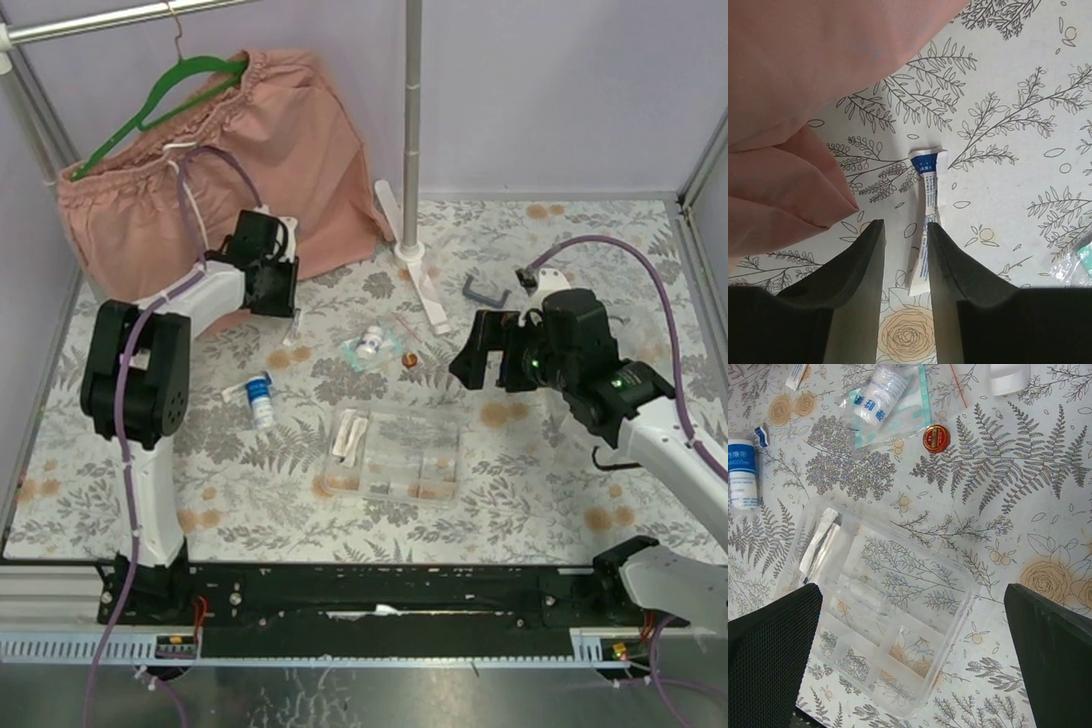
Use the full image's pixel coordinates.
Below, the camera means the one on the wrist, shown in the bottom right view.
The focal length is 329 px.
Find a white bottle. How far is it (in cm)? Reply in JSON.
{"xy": [741, 470], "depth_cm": 39.5}
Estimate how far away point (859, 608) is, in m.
0.353
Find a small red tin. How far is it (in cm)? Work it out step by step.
Location: (936, 439)
Opposite edges: (936, 425), (936, 453)
Size in pixels = 453 - 425 = 28 px
True size ≈ 2.7 cm
Depth = focal length · true size / size in pixels = 329 · 2.7 / 28 = 31.7 cm
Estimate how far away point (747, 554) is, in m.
0.428
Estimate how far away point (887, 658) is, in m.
0.338
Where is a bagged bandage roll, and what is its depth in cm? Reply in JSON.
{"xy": [886, 398], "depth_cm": 30.9}
